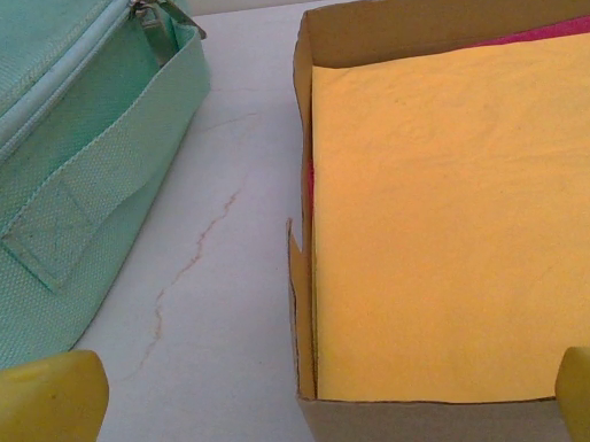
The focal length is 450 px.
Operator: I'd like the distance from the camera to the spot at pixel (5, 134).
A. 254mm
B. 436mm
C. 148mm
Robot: C
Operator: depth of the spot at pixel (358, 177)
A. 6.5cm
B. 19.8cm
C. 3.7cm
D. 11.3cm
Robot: B
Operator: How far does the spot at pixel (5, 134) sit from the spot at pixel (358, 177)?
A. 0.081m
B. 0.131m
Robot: B
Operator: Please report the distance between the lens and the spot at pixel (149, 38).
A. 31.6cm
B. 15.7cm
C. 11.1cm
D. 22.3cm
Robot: D
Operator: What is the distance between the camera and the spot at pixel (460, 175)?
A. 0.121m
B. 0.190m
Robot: B
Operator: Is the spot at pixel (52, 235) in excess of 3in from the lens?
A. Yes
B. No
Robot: A
